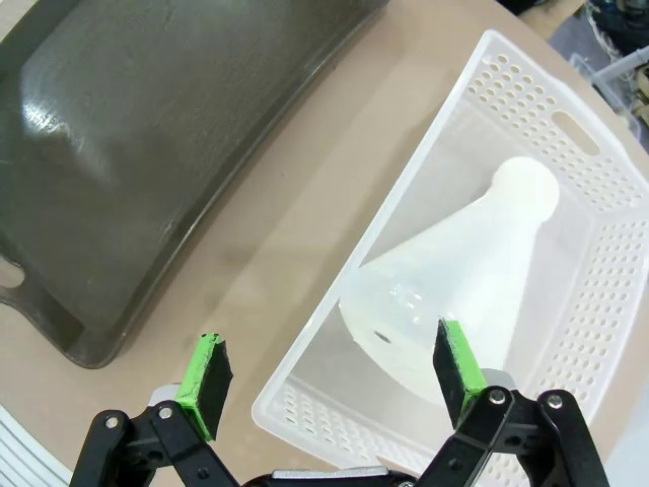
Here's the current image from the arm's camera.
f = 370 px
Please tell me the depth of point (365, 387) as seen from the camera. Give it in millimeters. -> 247
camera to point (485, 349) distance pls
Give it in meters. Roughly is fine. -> 0.19
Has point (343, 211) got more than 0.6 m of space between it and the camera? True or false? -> False.
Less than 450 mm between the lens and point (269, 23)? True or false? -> True.
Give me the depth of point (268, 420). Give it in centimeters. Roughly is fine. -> 17
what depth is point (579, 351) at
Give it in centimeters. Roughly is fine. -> 23
